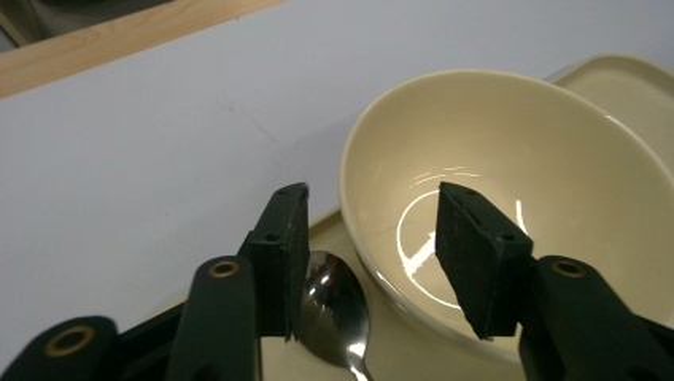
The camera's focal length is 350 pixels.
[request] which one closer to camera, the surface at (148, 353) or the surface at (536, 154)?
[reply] the surface at (148, 353)
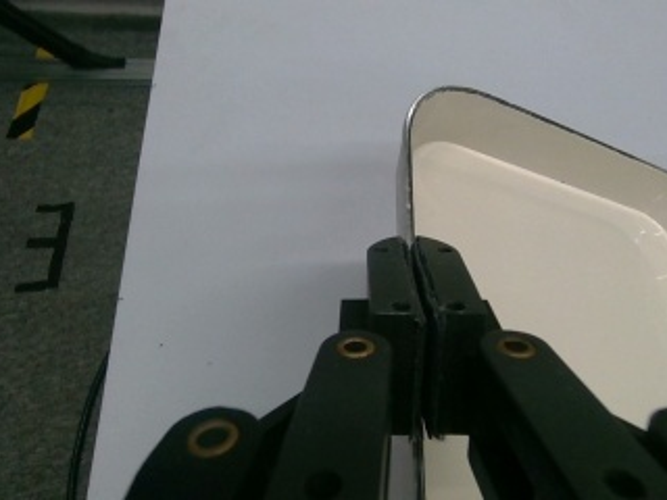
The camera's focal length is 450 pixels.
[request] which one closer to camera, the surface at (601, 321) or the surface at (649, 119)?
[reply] the surface at (601, 321)
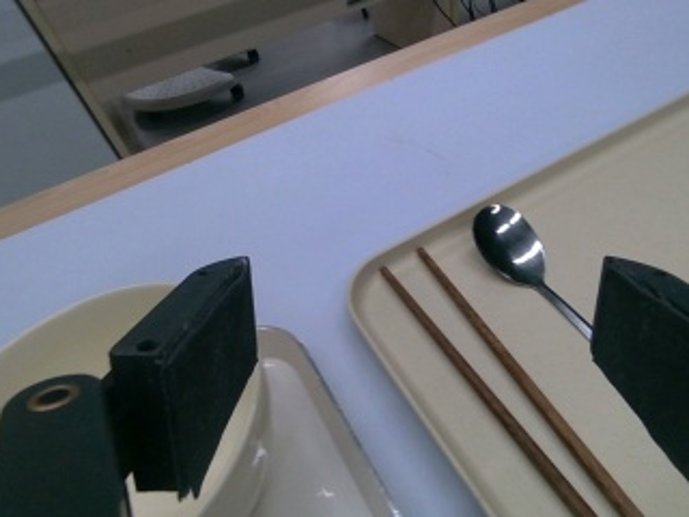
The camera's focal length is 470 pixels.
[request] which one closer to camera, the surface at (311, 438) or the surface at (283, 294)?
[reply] the surface at (311, 438)
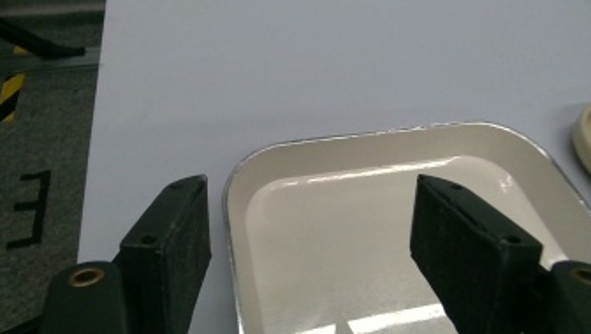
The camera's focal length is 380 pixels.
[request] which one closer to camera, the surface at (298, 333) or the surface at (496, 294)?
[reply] the surface at (496, 294)
